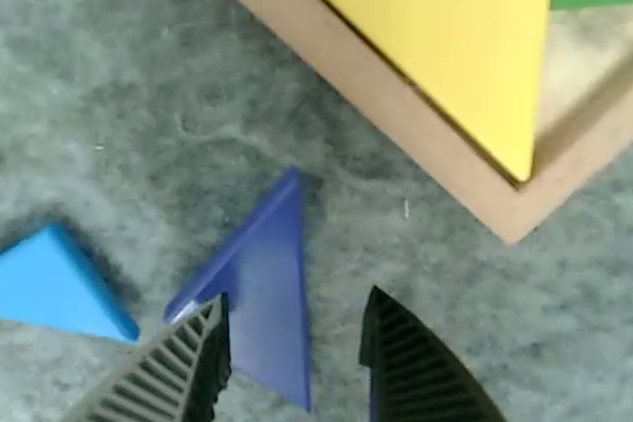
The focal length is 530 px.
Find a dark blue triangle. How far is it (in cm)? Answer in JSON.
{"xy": [262, 295], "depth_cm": 13.0}
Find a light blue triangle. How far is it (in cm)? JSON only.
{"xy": [37, 293], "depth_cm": 12.6}
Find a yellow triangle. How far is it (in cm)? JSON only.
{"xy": [450, 45], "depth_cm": 10.1}
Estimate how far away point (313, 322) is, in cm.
13.8
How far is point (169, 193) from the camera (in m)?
0.12
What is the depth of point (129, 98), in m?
0.12
